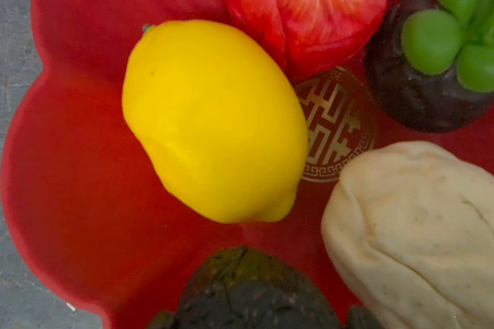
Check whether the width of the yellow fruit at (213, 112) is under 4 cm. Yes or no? No
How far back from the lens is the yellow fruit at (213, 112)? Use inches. ~4.5 in
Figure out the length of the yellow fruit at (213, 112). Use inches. ~3.4 in
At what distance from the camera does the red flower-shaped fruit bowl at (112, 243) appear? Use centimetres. ~12.7 cm
